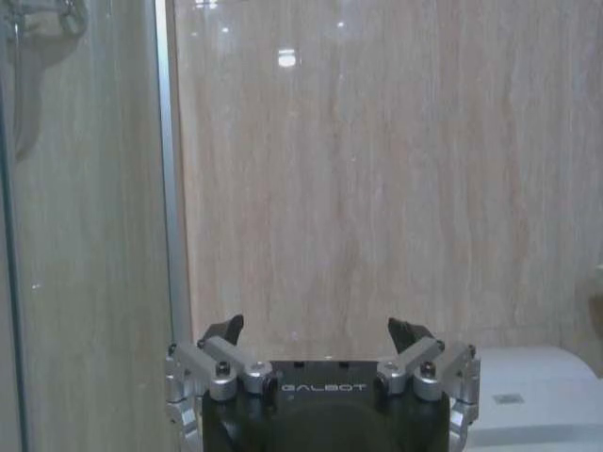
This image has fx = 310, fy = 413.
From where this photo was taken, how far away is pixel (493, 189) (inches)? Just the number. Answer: 27.4
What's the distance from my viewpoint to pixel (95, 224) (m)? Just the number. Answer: 0.679
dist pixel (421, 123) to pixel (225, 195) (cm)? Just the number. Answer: 46.4
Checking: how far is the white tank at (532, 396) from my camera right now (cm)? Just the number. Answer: 41.9
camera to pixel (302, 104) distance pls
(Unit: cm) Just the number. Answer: 69.2
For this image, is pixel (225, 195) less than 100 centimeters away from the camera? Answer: Yes.
